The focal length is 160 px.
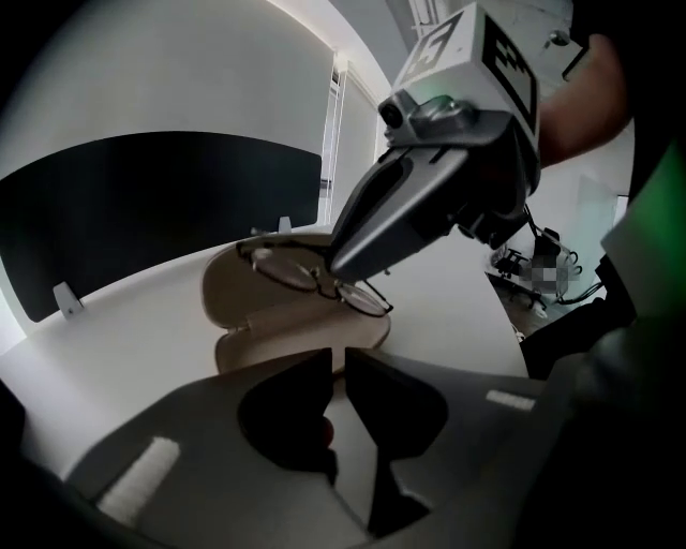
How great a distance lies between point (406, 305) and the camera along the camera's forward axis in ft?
0.77

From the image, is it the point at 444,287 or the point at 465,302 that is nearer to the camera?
the point at 465,302

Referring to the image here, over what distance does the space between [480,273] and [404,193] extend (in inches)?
19.17

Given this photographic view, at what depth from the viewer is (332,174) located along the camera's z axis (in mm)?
896

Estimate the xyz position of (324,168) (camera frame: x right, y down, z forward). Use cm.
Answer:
(-9.4, -62.3, 86.9)

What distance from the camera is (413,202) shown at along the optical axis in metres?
0.06

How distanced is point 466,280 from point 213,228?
0.59 m

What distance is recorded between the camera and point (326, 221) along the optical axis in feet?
3.39

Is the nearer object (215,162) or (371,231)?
(371,231)

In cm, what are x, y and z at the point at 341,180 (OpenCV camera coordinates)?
(0.9, -60.6, 98.0)

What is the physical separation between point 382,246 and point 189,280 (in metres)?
0.32

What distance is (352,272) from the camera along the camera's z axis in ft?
0.29

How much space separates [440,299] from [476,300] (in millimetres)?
91

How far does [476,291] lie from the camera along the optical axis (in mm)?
291

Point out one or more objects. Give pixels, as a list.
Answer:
- glasses [319,282]
- case [280,321]

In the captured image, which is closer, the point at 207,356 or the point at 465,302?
the point at 207,356

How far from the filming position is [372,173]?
116 mm

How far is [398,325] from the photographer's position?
0.19 meters
